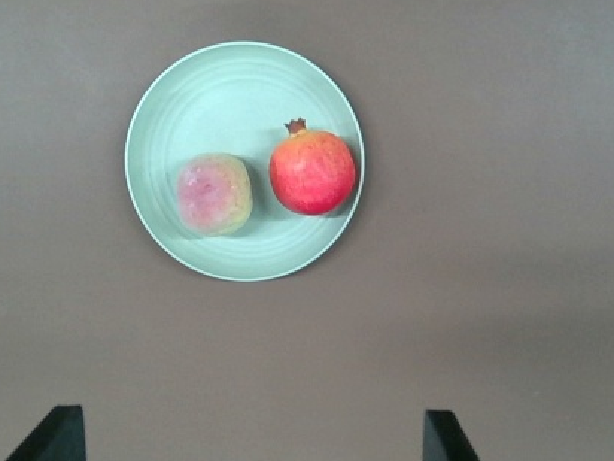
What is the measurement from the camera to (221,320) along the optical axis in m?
0.590

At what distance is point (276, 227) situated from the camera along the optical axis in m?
0.567

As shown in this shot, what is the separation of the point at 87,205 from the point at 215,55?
0.648ft

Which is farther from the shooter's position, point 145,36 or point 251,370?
point 251,370

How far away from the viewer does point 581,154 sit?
0.561m

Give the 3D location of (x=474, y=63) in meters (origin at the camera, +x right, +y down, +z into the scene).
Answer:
(0.161, -0.160, 0.549)

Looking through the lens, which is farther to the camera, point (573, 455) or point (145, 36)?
point (573, 455)

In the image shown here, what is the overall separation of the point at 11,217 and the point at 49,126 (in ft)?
0.334

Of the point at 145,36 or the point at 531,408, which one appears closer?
the point at 145,36

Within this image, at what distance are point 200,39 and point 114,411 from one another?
39.1cm

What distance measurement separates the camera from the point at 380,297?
0.584 meters

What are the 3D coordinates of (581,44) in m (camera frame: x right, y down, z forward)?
(0.262, -0.178, 0.545)

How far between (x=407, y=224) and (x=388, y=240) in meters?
0.025

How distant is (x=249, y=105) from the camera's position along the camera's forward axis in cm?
55.2

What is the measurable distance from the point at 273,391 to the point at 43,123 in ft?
1.170

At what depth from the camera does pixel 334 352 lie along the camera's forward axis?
0.593 metres

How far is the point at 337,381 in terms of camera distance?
597 mm

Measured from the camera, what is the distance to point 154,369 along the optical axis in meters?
0.599

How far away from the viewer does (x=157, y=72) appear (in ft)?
1.820

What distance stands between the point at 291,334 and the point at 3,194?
0.324m

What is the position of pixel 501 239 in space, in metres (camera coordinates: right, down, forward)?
(0.192, 0.009, 0.574)
